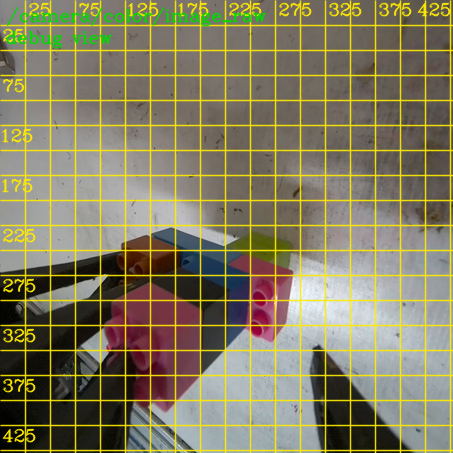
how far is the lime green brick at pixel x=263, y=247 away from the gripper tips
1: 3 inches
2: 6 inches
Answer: 1
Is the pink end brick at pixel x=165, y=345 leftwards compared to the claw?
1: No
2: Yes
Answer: 2
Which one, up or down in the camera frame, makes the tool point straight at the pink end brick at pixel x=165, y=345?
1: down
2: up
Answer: 2
